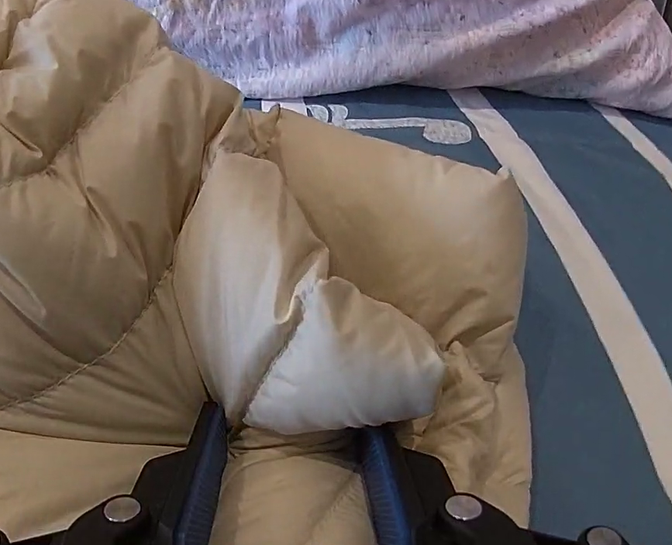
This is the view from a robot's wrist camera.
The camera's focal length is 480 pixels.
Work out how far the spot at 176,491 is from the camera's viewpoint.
The spot at 176,491 sits about 7.8 cm away.
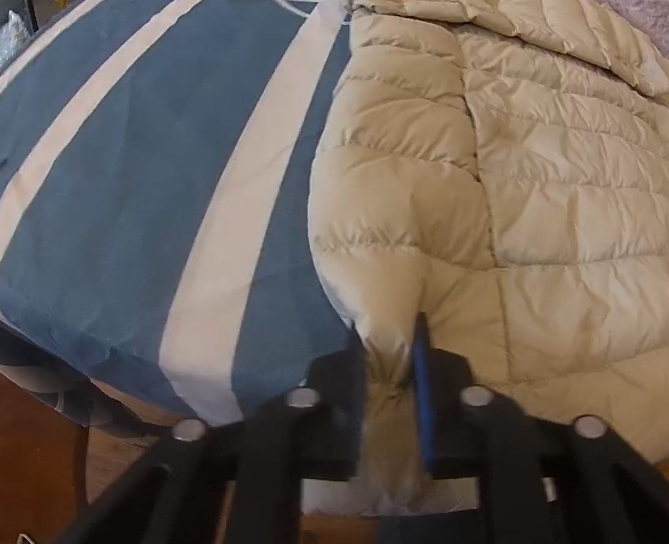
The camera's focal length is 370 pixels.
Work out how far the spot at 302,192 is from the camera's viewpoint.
The spot at 302,192 sits about 16.1 cm away.
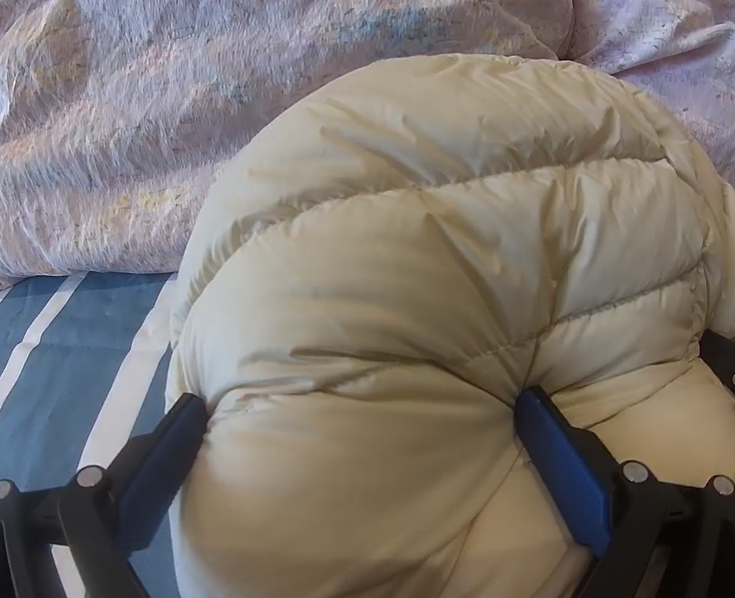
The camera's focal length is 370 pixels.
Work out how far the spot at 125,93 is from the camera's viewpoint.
The spot at 125,93 sits about 19.0 cm away.
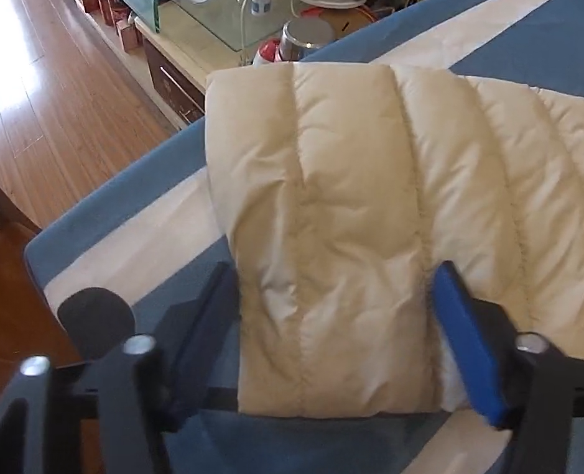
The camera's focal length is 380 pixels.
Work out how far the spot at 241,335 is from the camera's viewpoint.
The spot at 241,335 sits about 11.7 cm away.
